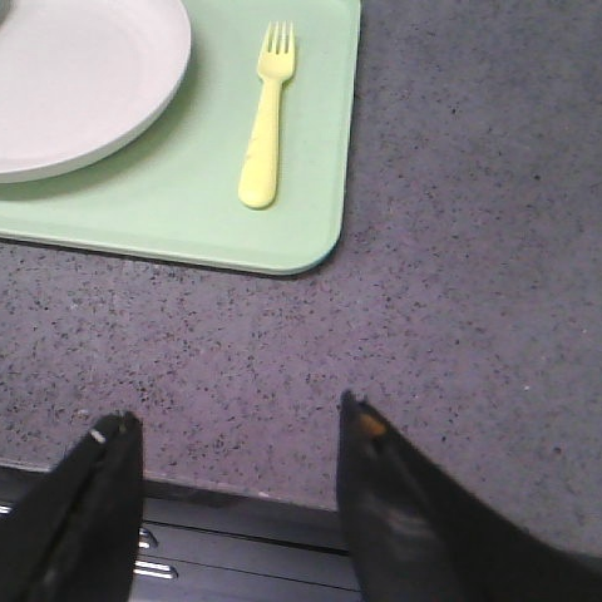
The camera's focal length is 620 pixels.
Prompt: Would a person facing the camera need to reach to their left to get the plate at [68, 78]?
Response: no

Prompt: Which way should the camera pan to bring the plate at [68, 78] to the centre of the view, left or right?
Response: left

